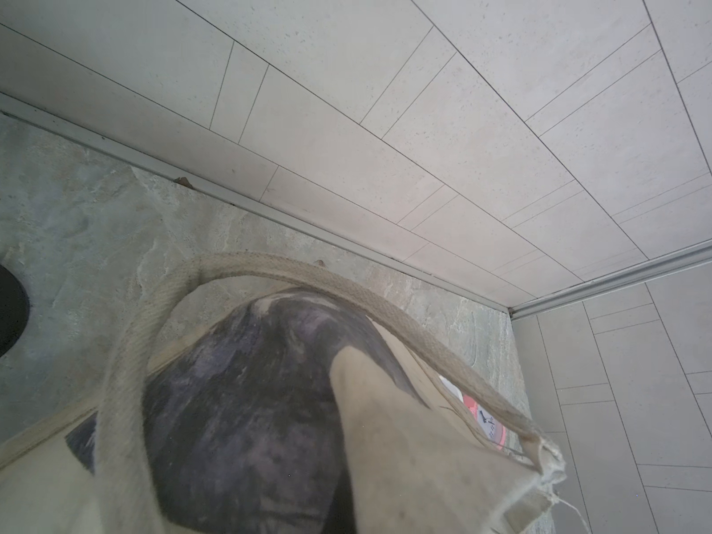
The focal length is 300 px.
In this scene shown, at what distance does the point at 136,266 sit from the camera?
0.361 m

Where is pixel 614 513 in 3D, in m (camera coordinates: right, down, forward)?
(0.549, 0.488, 0.586)

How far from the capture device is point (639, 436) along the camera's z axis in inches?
23.02

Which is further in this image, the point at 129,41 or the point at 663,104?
the point at 663,104

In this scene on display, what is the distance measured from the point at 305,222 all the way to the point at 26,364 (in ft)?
1.178

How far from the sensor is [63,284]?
0.320m

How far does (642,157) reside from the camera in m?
0.415

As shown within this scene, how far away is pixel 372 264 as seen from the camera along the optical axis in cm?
57.8

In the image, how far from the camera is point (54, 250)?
0.327 metres

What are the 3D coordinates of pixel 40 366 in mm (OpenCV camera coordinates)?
(-292, 87, 288)

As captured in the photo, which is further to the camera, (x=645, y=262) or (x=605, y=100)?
(x=645, y=262)

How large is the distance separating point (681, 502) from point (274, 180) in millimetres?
918

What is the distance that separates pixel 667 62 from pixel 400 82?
29.0 centimetres

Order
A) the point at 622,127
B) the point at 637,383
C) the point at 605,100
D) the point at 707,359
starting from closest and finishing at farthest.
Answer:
1. the point at 605,100
2. the point at 622,127
3. the point at 707,359
4. the point at 637,383

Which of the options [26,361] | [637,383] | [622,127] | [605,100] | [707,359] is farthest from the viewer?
[637,383]

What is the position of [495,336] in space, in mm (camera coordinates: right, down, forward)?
(360, 168, 743)

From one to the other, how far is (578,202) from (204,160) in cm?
60.0

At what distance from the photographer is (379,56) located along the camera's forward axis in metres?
0.327

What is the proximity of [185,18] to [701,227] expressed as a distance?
86.5cm

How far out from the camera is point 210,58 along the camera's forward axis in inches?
13.26

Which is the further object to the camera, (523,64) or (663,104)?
(663,104)

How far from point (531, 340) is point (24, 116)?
1.032 metres

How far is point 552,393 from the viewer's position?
733mm
